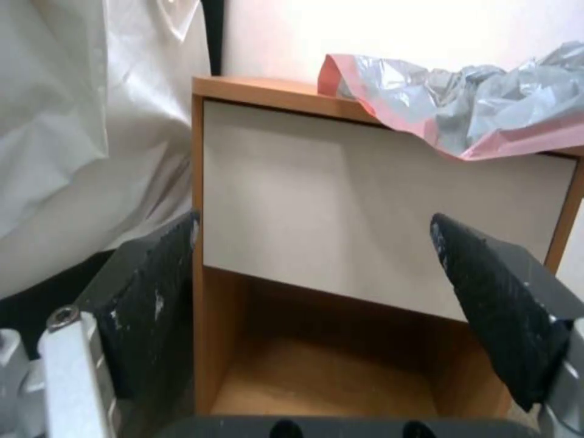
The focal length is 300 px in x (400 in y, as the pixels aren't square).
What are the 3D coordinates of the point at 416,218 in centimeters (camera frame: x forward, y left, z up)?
(29.8, -12.6, 0.0)

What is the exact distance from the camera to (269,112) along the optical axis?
293 mm

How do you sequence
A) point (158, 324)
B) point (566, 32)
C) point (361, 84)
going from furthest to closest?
point (566, 32), point (361, 84), point (158, 324)

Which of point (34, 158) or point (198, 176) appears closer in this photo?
point (34, 158)

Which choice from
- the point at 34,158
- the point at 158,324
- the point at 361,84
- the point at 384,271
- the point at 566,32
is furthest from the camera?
the point at 566,32

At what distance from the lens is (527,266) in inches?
3.40

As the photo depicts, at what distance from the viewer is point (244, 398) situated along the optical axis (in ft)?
1.64

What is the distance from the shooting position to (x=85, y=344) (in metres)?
0.07

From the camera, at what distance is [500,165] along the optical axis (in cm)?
27.1

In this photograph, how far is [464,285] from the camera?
0.338 feet

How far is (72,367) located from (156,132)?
299 millimetres

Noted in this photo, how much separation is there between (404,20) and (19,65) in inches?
22.40

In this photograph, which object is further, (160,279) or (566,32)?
(566,32)

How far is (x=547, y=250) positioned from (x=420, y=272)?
0.12 meters

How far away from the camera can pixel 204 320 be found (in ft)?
1.27

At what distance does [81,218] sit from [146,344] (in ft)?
0.61

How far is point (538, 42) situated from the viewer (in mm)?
512

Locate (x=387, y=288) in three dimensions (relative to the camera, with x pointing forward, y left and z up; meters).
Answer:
(0.323, -0.105, -0.057)

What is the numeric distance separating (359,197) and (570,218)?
19.9cm

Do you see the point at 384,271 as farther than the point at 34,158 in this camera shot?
Yes

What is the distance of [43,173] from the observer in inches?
6.18

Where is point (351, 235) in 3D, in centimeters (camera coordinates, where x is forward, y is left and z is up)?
(31.3, -6.4, -1.3)

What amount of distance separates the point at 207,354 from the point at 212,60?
39.9 centimetres
